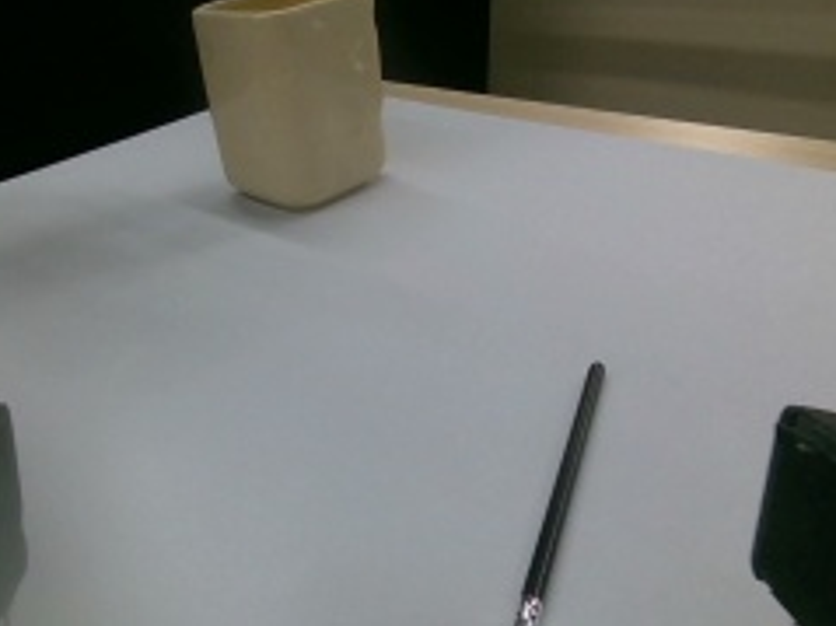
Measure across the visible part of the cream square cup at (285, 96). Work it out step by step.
Physical size ≈ 9.8 cm
Endpoints: (209, 105), (380, 86)
Size in the image = √((380 - 209)² + (105 - 86)²) = 172 px
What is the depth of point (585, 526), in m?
0.220
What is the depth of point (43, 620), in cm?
22.1
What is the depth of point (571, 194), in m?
0.416
